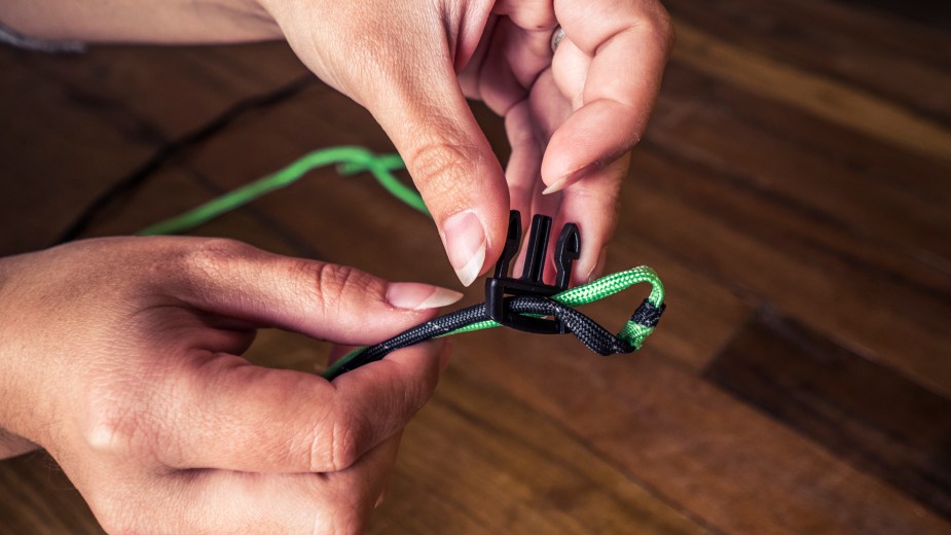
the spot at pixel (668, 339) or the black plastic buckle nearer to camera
The black plastic buckle
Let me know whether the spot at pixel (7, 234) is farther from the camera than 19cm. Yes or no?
Yes
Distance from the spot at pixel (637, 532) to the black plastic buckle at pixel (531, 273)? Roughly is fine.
~8cm
